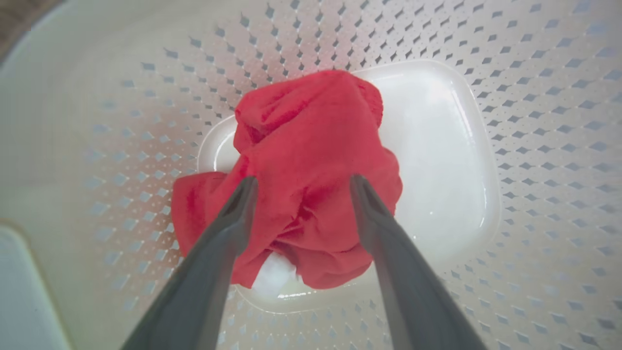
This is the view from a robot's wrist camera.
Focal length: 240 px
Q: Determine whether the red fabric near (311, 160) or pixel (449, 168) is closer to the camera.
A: I'd say the red fabric near (311, 160).
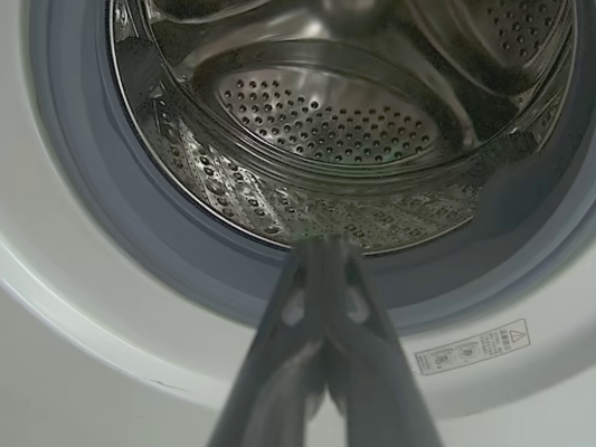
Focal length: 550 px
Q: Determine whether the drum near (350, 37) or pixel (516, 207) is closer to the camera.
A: I'd say pixel (516, 207).
